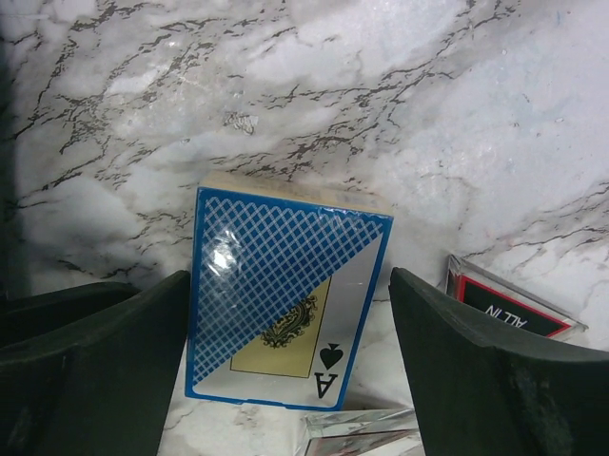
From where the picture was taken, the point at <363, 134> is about 13.3 cm away.
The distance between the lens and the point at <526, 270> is 15.7 cm.
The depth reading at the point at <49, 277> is 15.1 cm.
